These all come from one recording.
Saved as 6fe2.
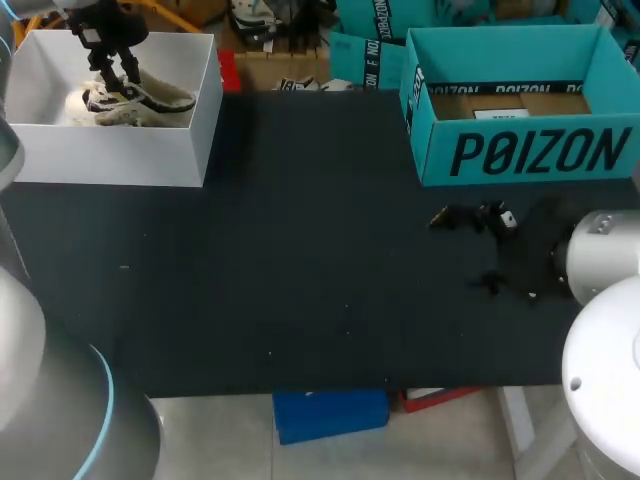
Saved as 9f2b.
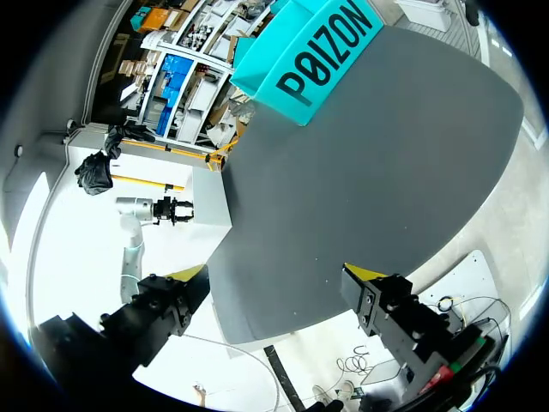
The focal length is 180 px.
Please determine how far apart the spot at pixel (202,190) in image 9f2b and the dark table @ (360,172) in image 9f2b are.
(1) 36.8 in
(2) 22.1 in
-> (2)
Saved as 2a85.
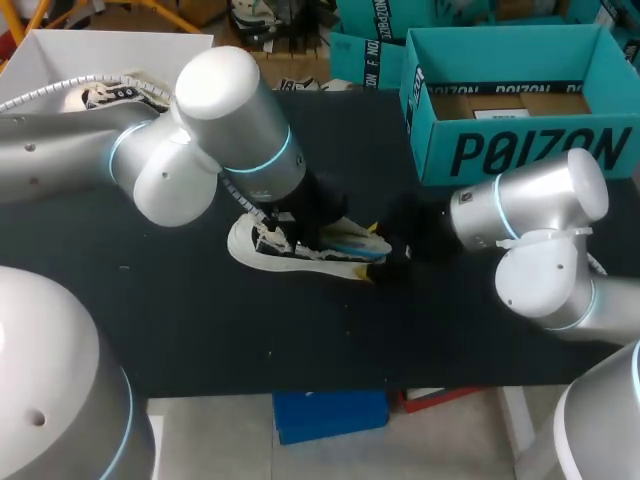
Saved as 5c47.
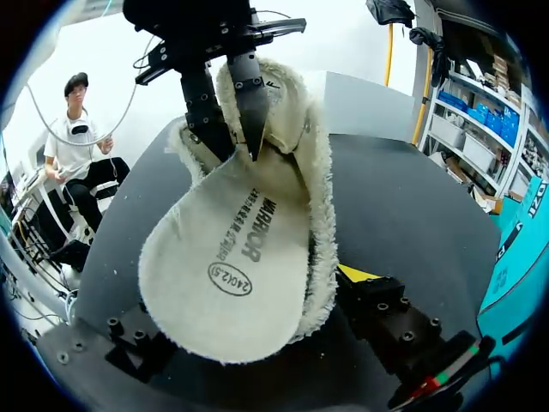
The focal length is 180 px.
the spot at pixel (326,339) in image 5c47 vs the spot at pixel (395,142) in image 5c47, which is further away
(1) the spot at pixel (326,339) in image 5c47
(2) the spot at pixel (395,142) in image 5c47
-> (2)
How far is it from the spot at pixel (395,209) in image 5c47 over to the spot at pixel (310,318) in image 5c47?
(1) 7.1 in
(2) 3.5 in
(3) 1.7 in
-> (1)
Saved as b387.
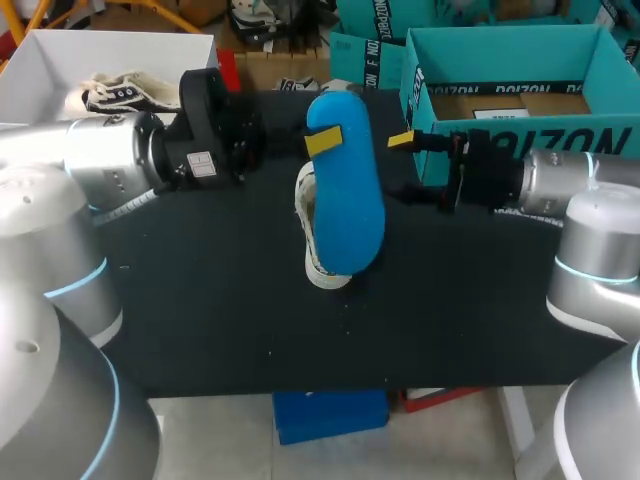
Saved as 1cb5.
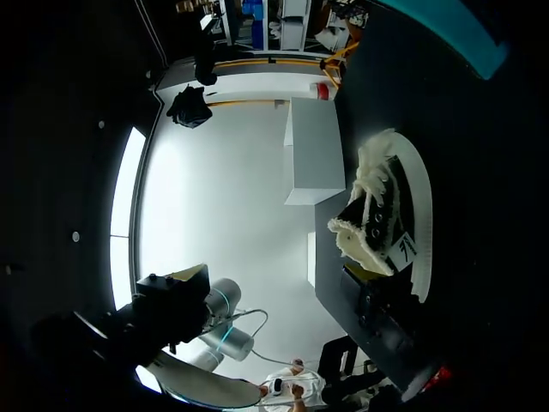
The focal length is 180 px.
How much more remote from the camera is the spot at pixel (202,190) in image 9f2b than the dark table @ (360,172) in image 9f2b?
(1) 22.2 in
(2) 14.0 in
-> (2)
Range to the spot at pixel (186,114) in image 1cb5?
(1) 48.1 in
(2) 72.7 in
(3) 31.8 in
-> (1)
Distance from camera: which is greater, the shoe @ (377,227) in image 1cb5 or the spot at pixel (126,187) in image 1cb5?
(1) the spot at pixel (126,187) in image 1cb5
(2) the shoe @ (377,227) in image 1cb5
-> (1)
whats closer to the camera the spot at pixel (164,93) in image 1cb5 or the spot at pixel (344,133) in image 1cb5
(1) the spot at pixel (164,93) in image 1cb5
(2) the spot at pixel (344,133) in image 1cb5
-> (2)
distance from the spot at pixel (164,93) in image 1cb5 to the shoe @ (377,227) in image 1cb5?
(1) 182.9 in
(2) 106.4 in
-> (2)
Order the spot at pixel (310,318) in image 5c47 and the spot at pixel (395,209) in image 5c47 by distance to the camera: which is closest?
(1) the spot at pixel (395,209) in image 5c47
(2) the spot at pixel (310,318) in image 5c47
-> (2)
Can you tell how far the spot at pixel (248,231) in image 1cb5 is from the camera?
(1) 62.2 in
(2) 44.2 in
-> (1)
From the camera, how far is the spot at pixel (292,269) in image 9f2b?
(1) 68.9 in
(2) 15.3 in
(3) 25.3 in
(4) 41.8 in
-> (2)
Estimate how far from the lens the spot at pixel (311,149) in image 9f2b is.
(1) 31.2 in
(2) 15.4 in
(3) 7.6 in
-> (2)
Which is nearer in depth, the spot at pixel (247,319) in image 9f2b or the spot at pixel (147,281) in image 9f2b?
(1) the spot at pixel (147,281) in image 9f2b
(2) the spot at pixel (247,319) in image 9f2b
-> (1)
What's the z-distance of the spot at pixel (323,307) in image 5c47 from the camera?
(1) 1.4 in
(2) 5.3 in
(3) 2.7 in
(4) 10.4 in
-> (3)
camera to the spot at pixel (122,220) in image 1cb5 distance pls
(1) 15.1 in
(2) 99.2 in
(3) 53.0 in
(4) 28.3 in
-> (3)
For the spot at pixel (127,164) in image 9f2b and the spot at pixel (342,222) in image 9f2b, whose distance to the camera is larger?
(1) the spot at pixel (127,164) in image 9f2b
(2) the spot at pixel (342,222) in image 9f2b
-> (1)
